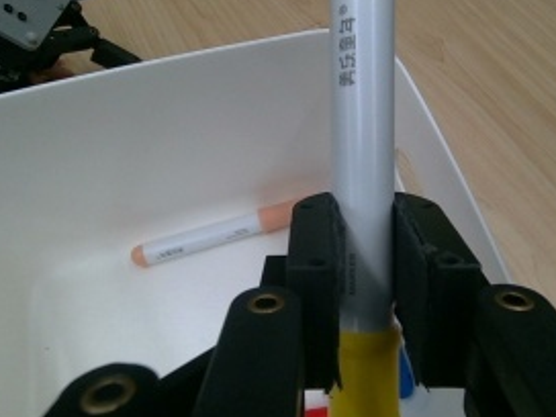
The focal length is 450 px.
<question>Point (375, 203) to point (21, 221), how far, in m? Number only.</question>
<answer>0.250</answer>
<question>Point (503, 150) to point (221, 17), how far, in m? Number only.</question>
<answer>0.281</answer>
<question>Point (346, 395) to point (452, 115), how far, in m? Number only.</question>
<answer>0.308</answer>
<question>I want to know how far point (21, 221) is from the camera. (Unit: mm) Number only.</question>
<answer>276</answer>
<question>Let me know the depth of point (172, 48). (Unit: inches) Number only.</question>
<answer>16.2</answer>
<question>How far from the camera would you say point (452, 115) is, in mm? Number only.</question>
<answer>349</answer>
